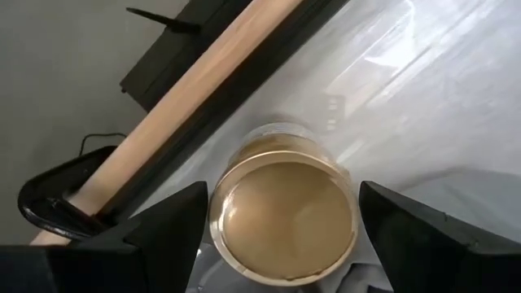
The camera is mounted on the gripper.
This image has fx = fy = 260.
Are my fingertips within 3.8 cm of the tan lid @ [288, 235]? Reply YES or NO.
YES.
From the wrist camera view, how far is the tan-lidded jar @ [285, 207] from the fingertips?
1.0 cm.
